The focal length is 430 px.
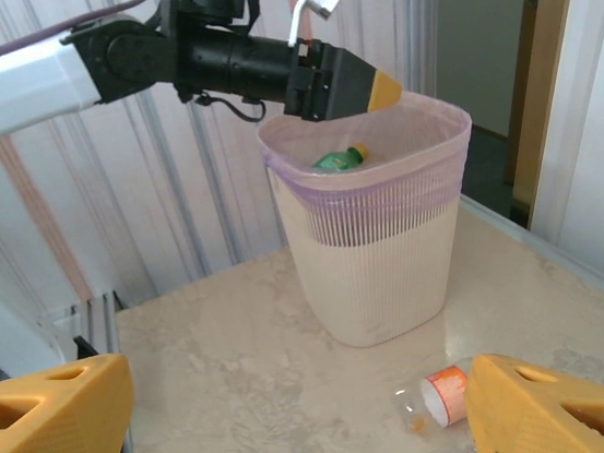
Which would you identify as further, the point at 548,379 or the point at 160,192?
the point at 160,192

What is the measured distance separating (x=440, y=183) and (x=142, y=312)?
0.565 metres

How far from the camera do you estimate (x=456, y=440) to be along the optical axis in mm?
507

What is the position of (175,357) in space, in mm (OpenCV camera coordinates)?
(-200, 206, 677)

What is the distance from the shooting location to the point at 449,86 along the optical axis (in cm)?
298.5

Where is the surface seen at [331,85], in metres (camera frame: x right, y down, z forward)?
(0.025, -0.117, 0.356)

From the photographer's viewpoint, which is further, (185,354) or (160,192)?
(160,192)

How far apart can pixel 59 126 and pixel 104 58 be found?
1.319 feet

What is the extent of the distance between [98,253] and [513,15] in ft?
8.004

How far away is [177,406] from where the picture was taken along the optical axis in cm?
60.2

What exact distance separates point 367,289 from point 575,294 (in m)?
0.349

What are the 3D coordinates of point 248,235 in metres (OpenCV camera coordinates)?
(-0.113, 0.018, 0.911)

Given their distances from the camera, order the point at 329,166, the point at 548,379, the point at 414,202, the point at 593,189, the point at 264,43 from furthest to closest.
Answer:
the point at 593,189 → the point at 329,166 → the point at 414,202 → the point at 264,43 → the point at 548,379

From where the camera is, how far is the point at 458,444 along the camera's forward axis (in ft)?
1.649

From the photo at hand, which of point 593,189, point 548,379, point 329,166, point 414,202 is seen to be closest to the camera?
point 548,379

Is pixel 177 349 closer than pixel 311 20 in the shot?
Yes

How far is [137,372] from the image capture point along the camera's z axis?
662 mm

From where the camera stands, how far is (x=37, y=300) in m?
0.785

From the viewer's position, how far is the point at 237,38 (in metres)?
0.363

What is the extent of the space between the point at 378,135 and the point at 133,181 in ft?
1.422

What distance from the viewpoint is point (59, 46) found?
32.7 centimetres

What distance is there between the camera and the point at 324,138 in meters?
0.695

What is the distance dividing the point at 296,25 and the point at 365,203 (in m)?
0.197
